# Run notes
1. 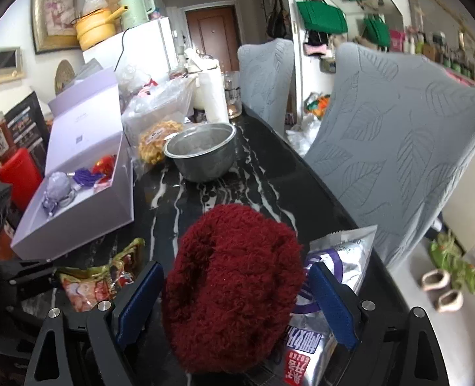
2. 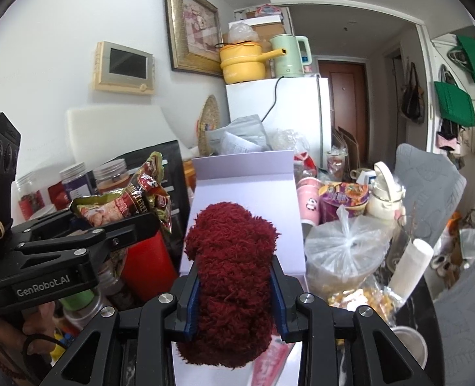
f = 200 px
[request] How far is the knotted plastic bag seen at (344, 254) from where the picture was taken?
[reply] Approximately 0.273 metres
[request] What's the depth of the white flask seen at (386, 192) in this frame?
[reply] Approximately 0.356 metres
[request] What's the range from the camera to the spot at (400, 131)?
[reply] Approximately 1.995 metres
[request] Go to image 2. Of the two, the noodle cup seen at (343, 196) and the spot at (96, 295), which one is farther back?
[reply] The noodle cup seen at (343, 196)
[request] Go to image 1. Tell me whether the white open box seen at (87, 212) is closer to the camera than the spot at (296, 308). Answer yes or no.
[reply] No
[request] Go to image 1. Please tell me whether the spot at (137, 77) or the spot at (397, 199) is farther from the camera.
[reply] The spot at (137, 77)
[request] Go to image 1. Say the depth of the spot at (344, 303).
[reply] Approximately 0.066 metres
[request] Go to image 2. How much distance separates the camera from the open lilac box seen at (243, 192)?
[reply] Approximately 0.422 metres
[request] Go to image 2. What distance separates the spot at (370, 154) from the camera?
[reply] Approximately 3.059 metres
